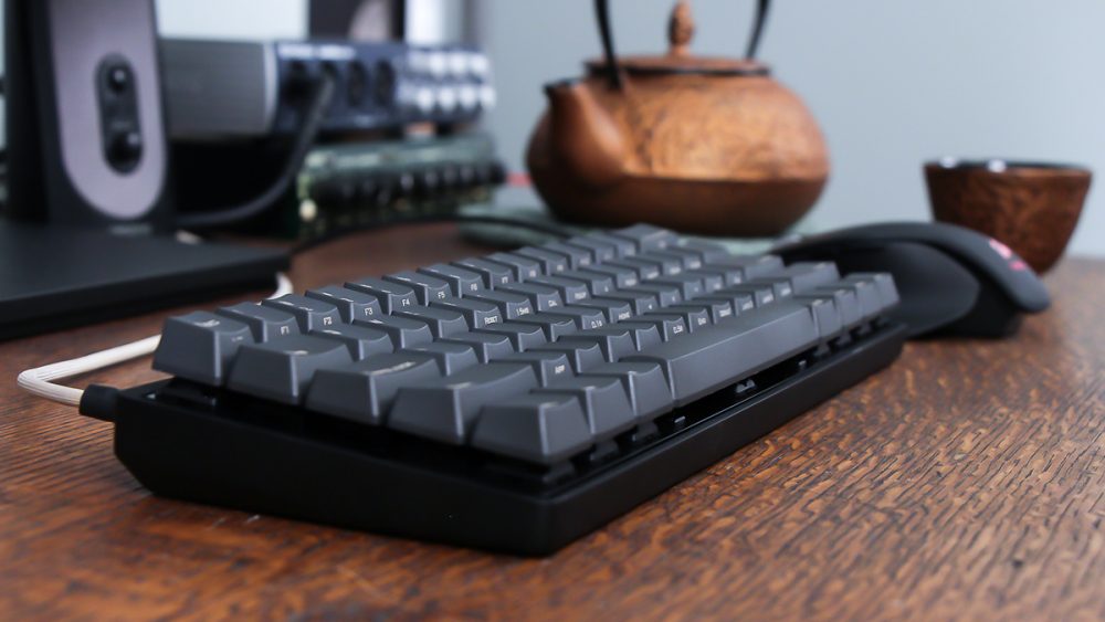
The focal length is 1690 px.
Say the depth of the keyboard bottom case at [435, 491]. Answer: It's 37 centimeters away.
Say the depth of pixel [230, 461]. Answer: It's 38 centimeters away.
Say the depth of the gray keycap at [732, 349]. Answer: It's 43 centimeters away.
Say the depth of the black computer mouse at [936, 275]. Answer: It's 60 centimeters away.
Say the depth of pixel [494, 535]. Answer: It's 36 centimeters away.
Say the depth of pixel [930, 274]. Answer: It's 60 centimeters away.
